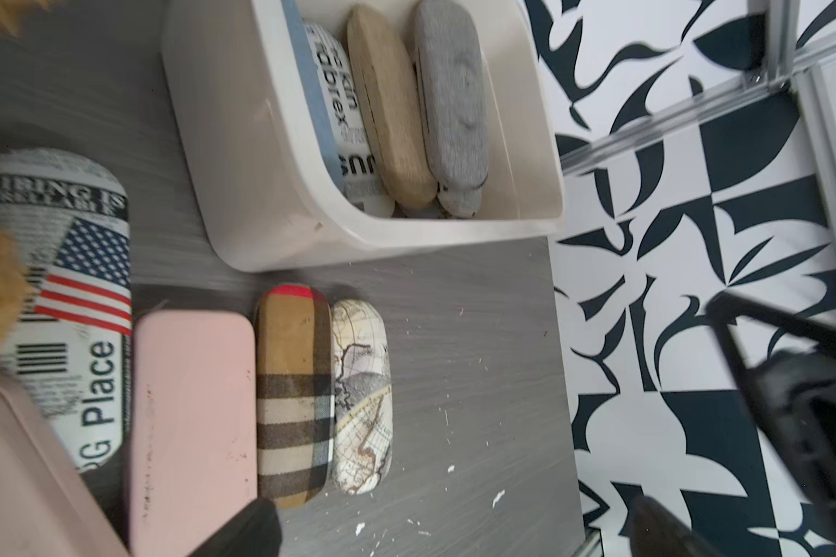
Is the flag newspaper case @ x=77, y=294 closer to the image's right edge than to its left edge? no
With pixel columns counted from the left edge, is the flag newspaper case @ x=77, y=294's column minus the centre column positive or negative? negative
